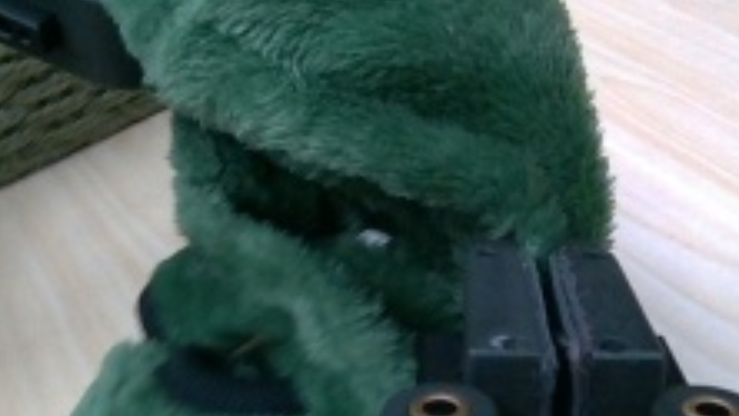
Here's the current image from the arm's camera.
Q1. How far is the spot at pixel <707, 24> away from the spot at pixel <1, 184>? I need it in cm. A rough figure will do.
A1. 33 centimeters

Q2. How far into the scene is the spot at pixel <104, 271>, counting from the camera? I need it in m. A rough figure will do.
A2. Roughly 0.29 meters from the viewpoint.

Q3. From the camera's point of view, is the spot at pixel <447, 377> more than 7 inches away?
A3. no

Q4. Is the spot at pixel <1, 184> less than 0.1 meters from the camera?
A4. no

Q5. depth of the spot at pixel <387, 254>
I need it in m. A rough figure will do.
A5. Around 0.12 meters.

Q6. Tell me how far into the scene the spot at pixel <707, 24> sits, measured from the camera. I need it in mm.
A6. Roughly 323 millimeters from the viewpoint.

